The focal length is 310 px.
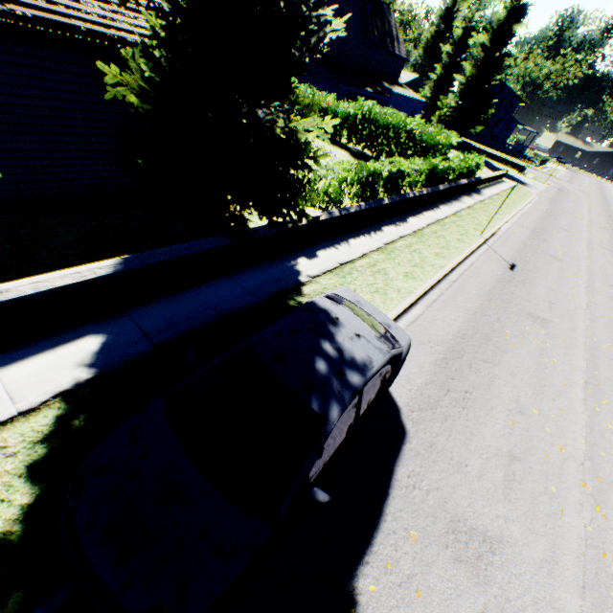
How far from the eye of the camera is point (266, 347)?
359 cm

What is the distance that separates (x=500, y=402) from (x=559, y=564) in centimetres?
269

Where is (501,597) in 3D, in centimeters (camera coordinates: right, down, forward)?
(240, 357, 377)

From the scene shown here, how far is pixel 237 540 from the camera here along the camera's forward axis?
2658 mm

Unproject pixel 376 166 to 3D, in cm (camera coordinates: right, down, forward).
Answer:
(277, -552, 1205)

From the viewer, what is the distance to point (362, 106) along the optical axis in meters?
19.9

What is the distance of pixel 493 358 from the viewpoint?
24.5 ft

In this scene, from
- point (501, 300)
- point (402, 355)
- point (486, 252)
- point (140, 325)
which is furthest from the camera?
point (486, 252)

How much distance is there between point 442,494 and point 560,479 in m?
2.54

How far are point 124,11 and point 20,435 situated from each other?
8.31 meters

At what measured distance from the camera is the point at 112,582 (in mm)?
2389

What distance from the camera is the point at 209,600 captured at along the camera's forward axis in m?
2.44

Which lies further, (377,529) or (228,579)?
(377,529)

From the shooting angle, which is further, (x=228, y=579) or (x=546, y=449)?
(x=546, y=449)

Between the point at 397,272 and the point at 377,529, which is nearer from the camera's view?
the point at 377,529

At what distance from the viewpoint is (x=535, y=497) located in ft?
16.1

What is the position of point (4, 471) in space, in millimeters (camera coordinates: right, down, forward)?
(-3254, 1779, 3301)

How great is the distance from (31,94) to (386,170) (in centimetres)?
1042

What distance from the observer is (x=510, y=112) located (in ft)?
204

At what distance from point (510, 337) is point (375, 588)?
23.8 feet

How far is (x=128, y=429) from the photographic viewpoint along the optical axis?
9.96 feet

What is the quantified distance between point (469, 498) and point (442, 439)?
912 millimetres

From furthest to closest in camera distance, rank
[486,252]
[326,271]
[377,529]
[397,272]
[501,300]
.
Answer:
[486,252]
[501,300]
[397,272]
[326,271]
[377,529]
